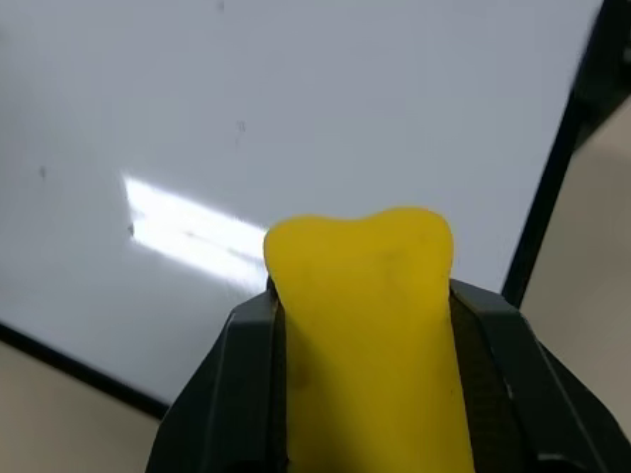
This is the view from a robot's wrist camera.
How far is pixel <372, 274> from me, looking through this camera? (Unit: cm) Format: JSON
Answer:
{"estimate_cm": 9.5}
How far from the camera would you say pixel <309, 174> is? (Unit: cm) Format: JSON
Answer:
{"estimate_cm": 14.2}
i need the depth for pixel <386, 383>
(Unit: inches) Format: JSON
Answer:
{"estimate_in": 3.4}
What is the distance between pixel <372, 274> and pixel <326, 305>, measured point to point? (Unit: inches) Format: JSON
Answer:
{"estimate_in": 0.4}
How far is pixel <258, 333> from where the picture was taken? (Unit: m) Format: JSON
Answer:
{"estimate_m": 0.079}
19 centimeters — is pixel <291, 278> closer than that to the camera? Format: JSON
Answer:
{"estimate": true}
